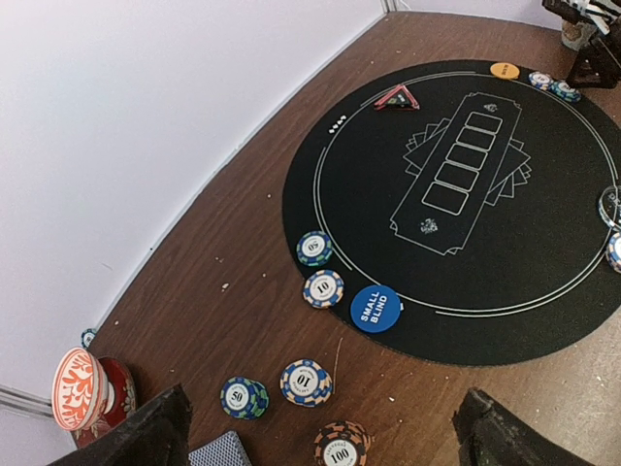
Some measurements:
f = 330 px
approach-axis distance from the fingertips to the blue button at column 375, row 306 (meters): 0.191
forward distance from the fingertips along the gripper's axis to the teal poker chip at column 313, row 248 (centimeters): 26.2
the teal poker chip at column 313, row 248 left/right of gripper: left
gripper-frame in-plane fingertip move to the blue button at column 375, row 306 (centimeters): 5.1 right, 9.4 down
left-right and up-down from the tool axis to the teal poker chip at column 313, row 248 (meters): 0.010 left, 0.066 down
